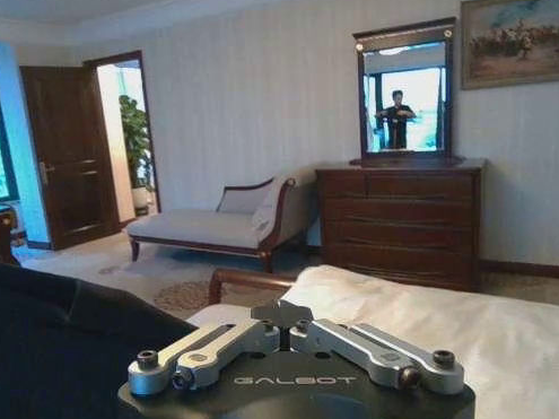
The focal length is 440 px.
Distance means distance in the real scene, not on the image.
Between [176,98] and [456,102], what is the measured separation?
2.685 meters

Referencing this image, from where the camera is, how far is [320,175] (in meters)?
3.420

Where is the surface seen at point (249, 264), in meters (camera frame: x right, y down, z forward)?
(-0.271, 0.491, 3.936)

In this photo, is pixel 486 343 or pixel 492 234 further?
pixel 492 234

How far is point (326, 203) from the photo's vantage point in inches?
136.07

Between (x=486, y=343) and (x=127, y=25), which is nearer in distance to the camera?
(x=486, y=343)

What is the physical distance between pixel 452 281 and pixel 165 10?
11.873 ft

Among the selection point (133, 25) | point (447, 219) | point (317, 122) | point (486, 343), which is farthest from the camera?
point (133, 25)

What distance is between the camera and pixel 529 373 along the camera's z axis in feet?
3.770

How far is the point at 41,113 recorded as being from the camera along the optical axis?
4.603m

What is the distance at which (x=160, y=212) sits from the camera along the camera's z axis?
16.289 feet

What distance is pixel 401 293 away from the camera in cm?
168.1

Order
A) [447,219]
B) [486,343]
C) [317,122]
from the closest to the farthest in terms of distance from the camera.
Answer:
[486,343] → [447,219] → [317,122]

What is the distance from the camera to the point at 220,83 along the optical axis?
4237 mm

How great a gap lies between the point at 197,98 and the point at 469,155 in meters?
2.575

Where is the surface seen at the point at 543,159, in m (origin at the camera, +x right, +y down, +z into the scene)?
(1.836, -0.347, 3.144)

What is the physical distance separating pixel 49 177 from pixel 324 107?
3.096 m

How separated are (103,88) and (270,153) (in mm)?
2438

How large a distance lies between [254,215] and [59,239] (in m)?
2.504

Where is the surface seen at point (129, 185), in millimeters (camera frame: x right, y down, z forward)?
(-1952, -311, 5676)

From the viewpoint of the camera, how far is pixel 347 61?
3.620 m

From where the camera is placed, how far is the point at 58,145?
4778mm

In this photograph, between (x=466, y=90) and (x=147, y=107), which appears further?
(x=147, y=107)
